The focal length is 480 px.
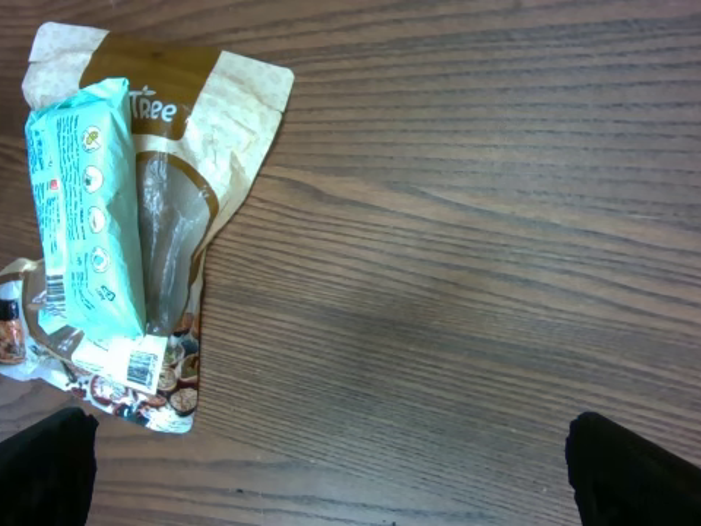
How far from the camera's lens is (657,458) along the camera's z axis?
7.3 cm

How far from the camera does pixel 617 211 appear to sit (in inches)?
9.18

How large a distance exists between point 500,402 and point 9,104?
36.7 cm

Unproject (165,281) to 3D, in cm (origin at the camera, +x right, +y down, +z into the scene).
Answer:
(-9.8, 1.0, 24.9)

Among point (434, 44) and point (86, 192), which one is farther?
point (434, 44)

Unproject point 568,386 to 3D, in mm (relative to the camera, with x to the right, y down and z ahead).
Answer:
(109, 62, 238)

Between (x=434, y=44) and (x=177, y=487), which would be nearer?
(x=434, y=44)

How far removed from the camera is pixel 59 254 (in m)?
0.24

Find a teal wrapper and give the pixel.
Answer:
[88, 206]

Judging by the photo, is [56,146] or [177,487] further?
[177,487]

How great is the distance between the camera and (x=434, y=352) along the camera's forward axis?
25.3cm

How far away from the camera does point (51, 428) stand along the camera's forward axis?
0.08m

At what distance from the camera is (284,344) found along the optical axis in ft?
0.89

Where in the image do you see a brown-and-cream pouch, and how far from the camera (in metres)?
(208,88), 0.253 metres

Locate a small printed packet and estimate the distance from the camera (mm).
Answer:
(3, 329), 273 mm

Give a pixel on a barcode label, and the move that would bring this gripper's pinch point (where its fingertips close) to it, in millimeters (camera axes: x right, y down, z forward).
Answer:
[145,360], offset (-111, 19, 162)

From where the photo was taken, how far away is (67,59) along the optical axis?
264 millimetres

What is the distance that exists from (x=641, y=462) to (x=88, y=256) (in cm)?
23.2

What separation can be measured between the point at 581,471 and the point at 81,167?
0.769 ft

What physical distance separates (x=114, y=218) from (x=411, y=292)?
15.3 cm

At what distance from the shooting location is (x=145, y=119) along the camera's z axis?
0.24 metres
